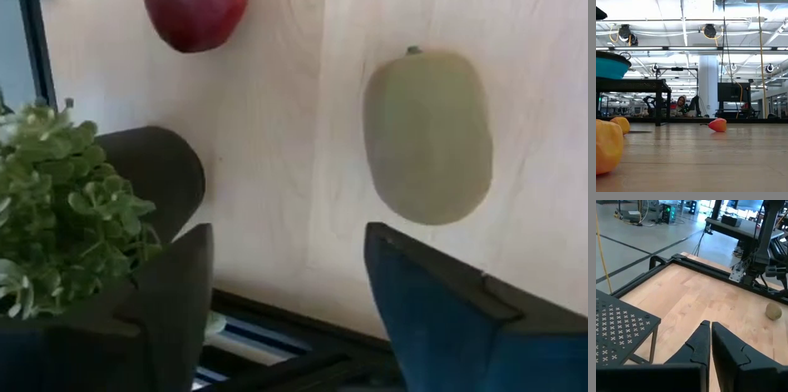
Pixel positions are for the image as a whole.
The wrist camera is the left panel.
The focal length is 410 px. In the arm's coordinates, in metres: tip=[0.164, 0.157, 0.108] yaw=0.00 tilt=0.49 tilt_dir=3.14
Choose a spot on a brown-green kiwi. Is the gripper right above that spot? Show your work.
Brown-green kiwi: pixel (429, 132)
Where the gripper would land: (359, 156)
Gap right in the picture ≈ 0.027 m
Gap up in the picture ≈ 0.017 m
Picture right, in the arm's axes = (cos(yaw), sin(yaw)) = (cos(0.00), sin(0.00)) = (1.000, 0.000)
Picture up, in the arm's axes = (-sin(yaw), cos(yaw)) = (0.000, 1.000)
Move = gap right × picture right + gap up × picture up = 0.027 × (1.000, 0.000) + 0.017 × (0.000, 1.000) = (0.027, 0.017) m
Goal = tip + move = (0.164, 0.157) + (0.027, 0.017) = (0.191, 0.174) m
Length of the move = √(0.027² + 0.017²) = 0.032 m
Lined up (within 0.02 m)? 0.032 ≥ 0.02, so no
